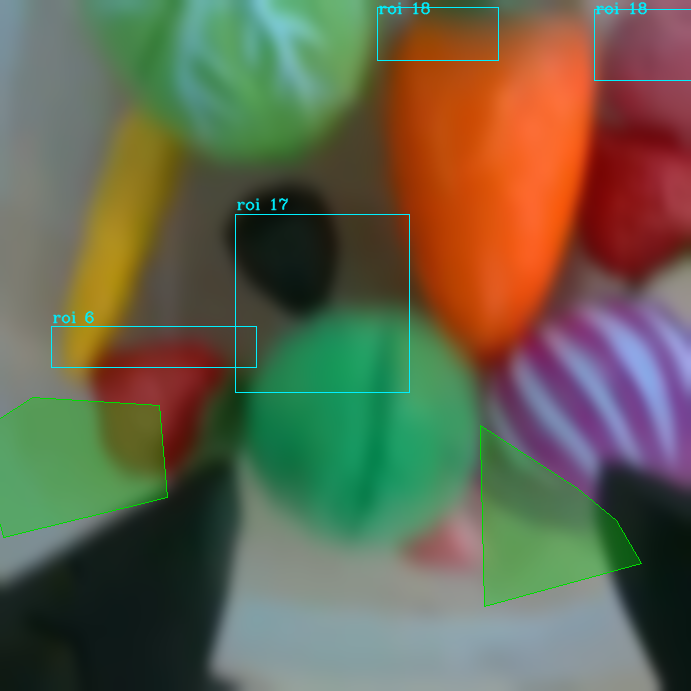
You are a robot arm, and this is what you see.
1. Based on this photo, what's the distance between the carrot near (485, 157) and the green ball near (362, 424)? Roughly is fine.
Roughly 55 mm.
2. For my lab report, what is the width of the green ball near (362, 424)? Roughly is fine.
roughly 47 mm
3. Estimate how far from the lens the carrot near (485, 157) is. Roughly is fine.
Close to 127 mm.
